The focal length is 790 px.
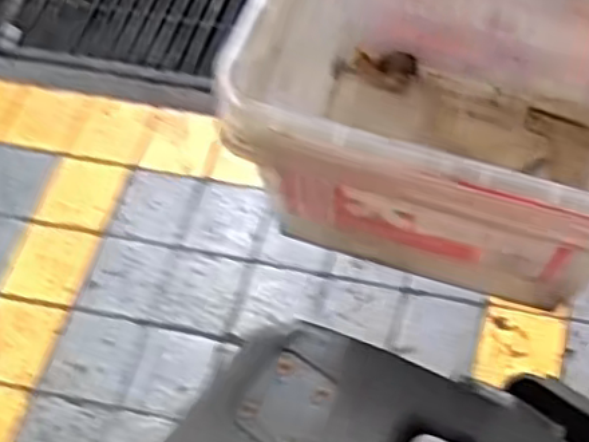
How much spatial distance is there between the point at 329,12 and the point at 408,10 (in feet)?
0.150

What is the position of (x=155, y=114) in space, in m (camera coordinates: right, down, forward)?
(-0.280, -0.229, 1.751)

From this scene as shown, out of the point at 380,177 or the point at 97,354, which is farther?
the point at 97,354

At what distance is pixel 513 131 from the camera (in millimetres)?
449

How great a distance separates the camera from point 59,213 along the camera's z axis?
1.700 meters

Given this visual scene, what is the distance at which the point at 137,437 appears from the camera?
1.486 meters

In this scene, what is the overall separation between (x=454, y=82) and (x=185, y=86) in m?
1.375

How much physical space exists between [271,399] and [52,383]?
3.795 feet

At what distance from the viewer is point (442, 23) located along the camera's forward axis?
1.445 ft

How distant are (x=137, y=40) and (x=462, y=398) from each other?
1.625 metres

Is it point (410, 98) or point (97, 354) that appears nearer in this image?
point (410, 98)

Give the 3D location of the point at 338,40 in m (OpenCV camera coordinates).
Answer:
(0.027, -0.107, 0.467)

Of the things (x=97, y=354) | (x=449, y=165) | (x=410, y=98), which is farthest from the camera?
(x=97, y=354)

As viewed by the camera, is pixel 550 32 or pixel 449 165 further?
pixel 550 32

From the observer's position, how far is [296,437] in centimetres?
46.6

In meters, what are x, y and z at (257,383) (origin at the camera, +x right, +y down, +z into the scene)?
(-0.018, 0.094, 0.484)

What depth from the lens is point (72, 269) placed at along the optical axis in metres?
1.627

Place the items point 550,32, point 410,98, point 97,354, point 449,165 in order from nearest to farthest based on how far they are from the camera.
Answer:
point 449,165, point 550,32, point 410,98, point 97,354

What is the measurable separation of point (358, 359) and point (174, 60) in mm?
1504

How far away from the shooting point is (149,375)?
1.526m

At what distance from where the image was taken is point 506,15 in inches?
16.55

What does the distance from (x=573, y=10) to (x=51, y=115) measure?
1.548 metres

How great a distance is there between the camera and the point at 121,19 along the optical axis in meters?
1.955
